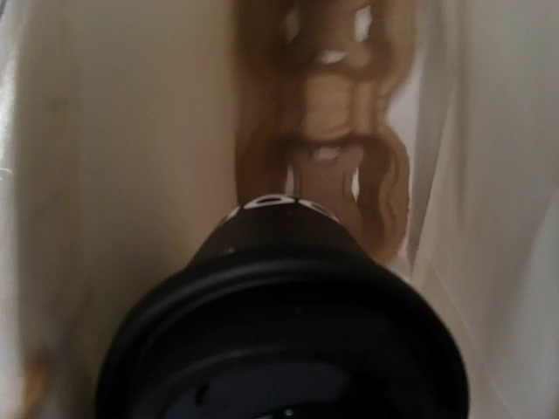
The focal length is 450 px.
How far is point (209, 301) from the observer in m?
0.080

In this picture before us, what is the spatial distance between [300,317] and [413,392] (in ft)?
0.087

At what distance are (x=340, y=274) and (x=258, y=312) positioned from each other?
0.017 meters

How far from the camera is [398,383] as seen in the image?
0.249ft

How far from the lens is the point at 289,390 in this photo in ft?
0.236

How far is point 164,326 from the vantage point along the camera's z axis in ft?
0.266

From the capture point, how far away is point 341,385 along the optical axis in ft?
0.238

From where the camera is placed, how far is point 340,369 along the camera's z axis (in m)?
0.071

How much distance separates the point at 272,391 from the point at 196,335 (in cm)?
1.6

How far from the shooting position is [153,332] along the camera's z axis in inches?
3.21

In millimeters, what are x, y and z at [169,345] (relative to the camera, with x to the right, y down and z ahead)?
(-19, 24, 77)

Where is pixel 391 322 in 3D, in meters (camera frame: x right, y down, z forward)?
(0.022, 0.022, 0.083)

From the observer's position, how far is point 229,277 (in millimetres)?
80
